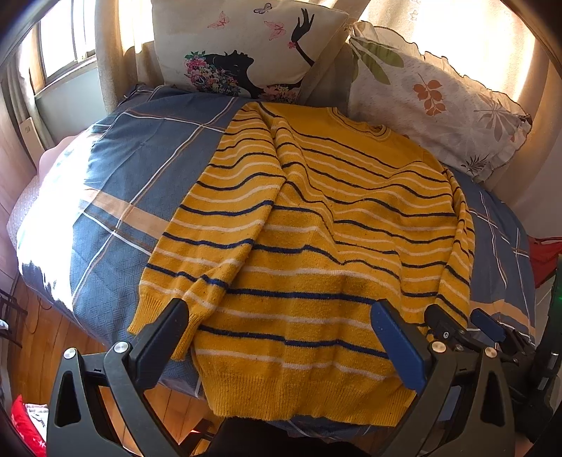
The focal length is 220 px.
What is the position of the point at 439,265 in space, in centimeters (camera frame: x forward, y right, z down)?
(21.5, 19.8, 3.6)

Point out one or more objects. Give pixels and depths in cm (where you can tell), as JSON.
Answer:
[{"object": "leaf-print pillow", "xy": [438, 105], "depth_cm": 29.3}, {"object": "blue plaid bedspread", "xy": [134, 165], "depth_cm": 28.2}, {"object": "silhouette-print cushion", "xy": [246, 45]}]

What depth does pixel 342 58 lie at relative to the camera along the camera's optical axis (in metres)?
0.336

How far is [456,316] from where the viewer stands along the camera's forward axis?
169mm

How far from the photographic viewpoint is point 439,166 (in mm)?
342

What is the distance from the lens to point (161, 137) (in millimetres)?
319

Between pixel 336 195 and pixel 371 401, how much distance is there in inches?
9.99

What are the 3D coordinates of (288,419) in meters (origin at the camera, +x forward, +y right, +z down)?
(0.141, 0.007, 0.162)

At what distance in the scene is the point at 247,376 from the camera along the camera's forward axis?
0.152 meters

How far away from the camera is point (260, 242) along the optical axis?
198 millimetres

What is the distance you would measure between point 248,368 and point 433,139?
54.5 cm

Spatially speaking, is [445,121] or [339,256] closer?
[339,256]

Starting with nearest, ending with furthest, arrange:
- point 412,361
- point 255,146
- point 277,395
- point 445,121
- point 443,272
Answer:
1. point 412,361
2. point 277,395
3. point 443,272
4. point 255,146
5. point 445,121

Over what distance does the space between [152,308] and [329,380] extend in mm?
175

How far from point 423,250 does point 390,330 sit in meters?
0.215

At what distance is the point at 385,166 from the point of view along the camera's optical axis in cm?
33.6

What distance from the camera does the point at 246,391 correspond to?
5.73 inches

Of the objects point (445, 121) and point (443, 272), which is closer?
point (443, 272)
